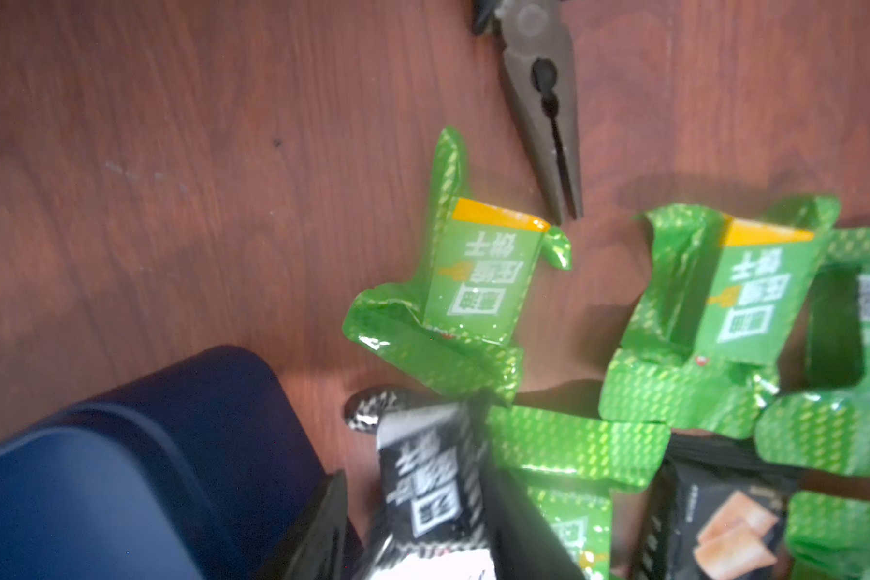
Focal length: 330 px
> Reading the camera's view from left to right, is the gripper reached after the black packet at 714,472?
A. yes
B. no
B
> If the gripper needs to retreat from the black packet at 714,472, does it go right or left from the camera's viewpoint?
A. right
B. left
B
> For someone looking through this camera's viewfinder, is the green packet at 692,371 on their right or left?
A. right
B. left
A
